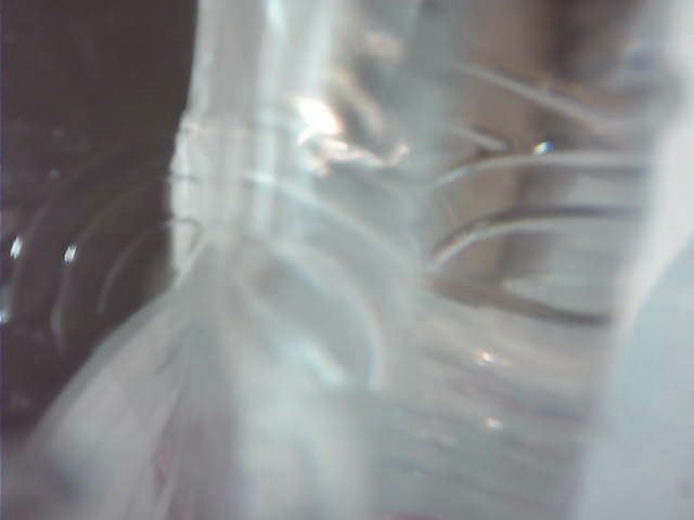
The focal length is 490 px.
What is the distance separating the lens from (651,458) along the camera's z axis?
0.141 meters
